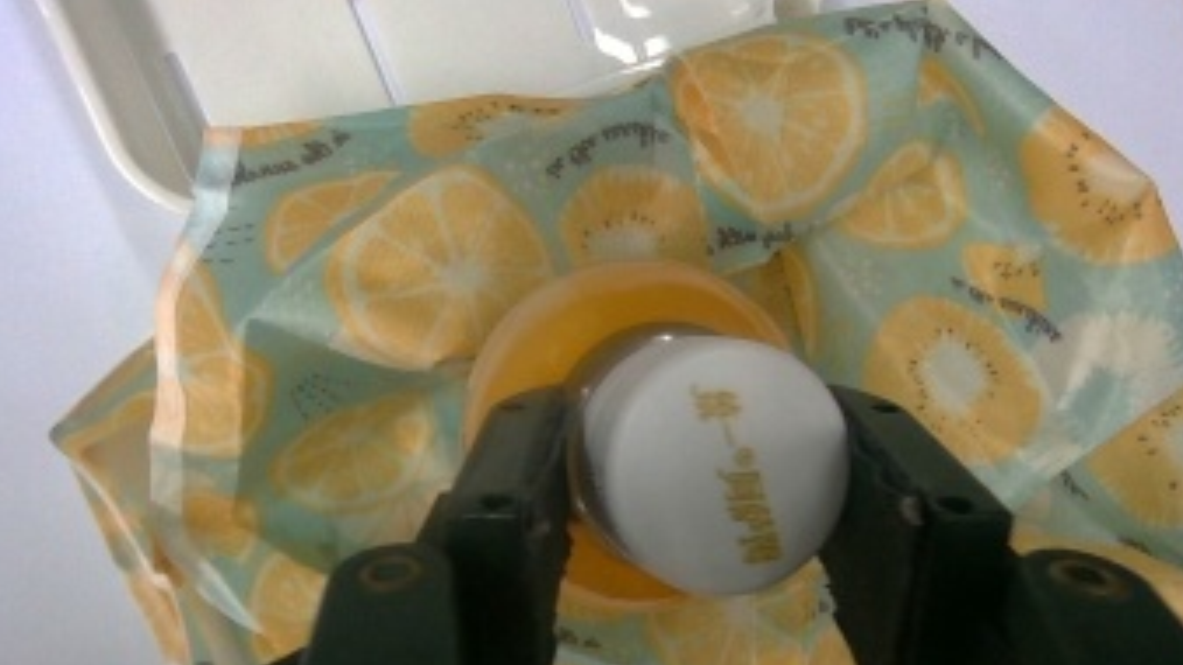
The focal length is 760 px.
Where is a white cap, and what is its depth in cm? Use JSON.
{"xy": [712, 421], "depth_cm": 8.9}
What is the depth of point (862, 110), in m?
0.191
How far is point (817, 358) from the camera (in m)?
0.218
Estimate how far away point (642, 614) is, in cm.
18.2
